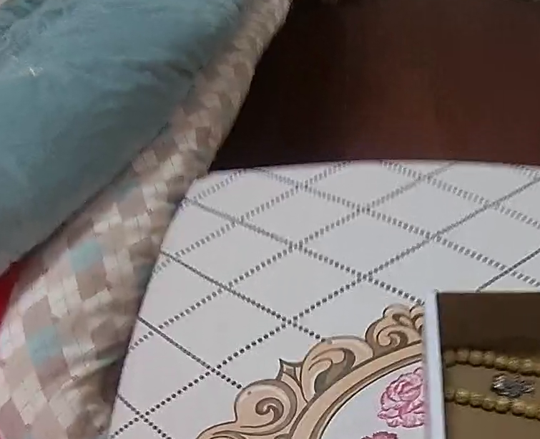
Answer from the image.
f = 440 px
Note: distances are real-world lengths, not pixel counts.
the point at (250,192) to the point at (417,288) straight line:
18 cm
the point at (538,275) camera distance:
27 cm
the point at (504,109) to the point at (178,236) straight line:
109 cm
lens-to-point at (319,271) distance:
32 cm
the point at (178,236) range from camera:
38 cm
